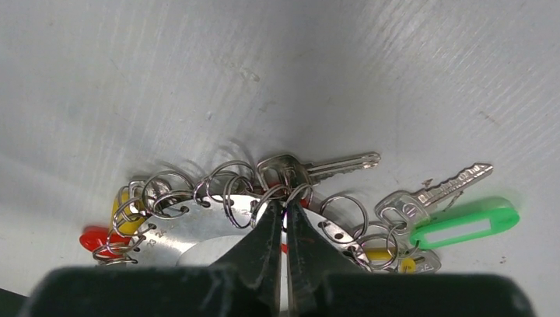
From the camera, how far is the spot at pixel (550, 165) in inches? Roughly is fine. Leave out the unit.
5
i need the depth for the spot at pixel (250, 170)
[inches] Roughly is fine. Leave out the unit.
6
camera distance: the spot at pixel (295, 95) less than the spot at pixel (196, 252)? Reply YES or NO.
YES
